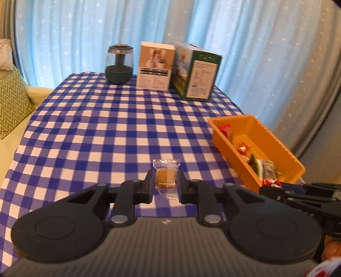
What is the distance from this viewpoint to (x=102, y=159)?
0.33 meters

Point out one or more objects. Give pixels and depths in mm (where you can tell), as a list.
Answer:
- clear-wrapped brown snack (166, 177)
- checked tablecloth (102, 131): 400 mm
- orange basket (275, 140): 410 mm

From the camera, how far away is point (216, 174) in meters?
0.36

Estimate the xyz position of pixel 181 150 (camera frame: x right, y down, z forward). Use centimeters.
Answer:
(4.0, 3.9, 40.2)

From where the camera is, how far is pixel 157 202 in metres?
0.28

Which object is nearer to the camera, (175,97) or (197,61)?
(197,61)

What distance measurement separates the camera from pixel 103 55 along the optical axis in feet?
2.74

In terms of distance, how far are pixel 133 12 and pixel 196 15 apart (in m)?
0.34

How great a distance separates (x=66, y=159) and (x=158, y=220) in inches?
13.13

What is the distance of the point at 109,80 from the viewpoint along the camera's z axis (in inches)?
24.56

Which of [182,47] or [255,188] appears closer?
[255,188]

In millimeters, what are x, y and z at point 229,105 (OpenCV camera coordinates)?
(280, -130, 656)

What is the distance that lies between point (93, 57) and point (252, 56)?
977 millimetres

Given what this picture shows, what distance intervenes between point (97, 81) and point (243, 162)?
0.65 meters

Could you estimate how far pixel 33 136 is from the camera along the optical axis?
32.5 centimetres

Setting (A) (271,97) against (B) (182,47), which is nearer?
(B) (182,47)

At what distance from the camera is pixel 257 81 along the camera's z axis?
84.0 cm

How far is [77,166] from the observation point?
304 mm
